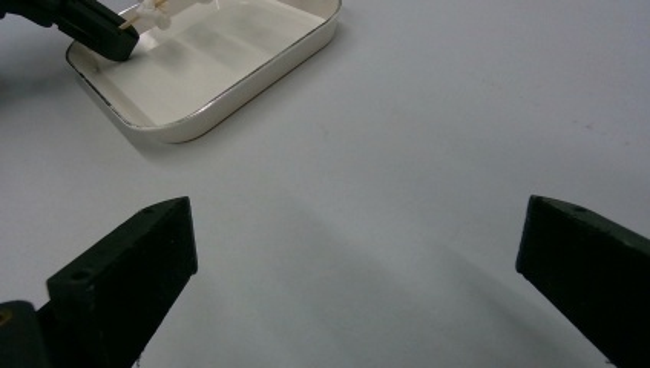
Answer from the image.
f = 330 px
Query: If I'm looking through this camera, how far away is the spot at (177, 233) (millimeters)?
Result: about 82mm
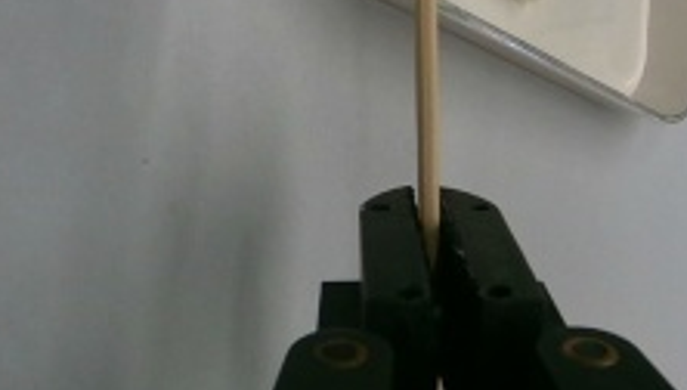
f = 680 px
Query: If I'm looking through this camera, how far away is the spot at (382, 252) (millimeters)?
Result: about 82mm
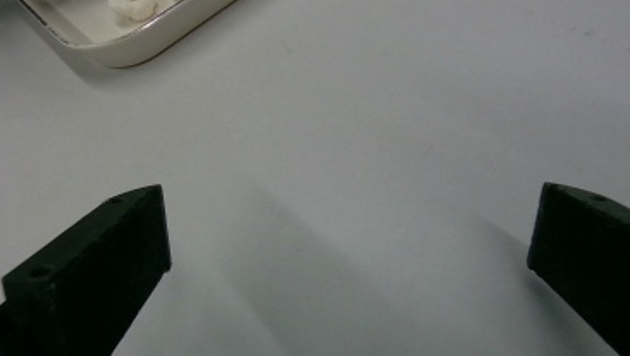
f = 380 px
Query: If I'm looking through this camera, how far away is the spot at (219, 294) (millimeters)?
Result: about 110mm
